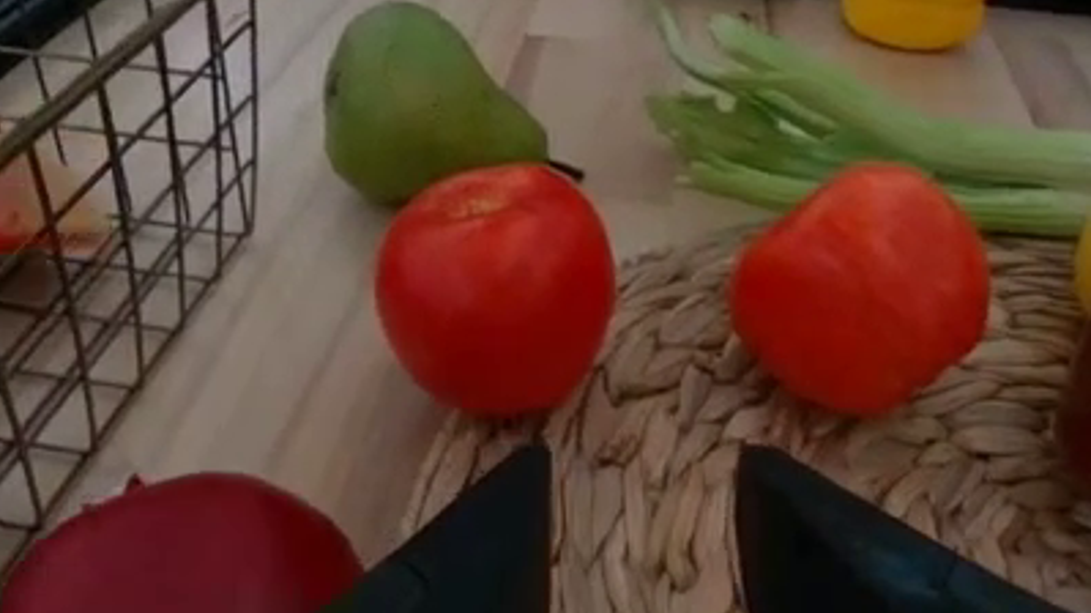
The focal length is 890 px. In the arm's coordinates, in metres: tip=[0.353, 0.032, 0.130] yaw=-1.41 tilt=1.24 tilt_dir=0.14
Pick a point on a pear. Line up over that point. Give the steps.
Pear: pixel (422, 121)
Spot straight below the gripper: below the picture
Gap right in the picture ≈ -0.067 m
Gap up in the picture ≈ 0.243 m
Picture right, in the arm's axes = (cos(yaw), sin(yaw)) = (cos(-1.41), sin(-1.41)) = (0.160, -0.987)
Picture up, in the arm's axes = (-sin(yaw), cos(yaw)) = (0.987, 0.160)
Move = gap right · picture right + gap up · picture up = -0.067 · (0.160, -0.987) + 0.243 · (0.987, 0.160) = (0.229, 0.105) m
New position = tip + move = (0.353, 0.032) + (0.229, 0.105) = (0.582, 0.137) m
Length of the move = √(0.229² + 0.105²) = 0.252 m
Already lined up (within 0.02 m)? 0.252 ≥ 0.02, so no
